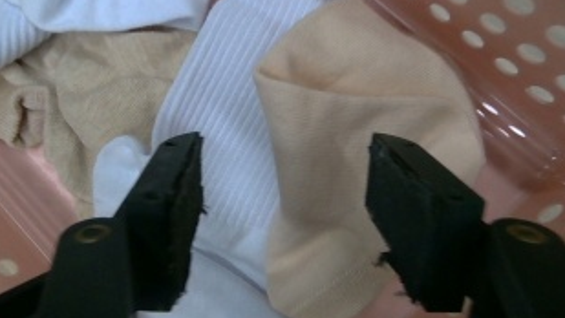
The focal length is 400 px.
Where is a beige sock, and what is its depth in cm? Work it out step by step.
Pixel: (353, 81)
Edge pixels: (269, 238), (427, 48)
Size in the image = sqrt((427 - 269)^2 + (238 - 48)^2) = 247 px
Physical size ≈ 8.5 cm
Depth = focal length * physical size / size in the image = 400 * 8.5 / 247 = 13.8 cm
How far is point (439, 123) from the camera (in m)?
0.137
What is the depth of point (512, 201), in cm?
15.5
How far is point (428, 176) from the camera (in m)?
0.077
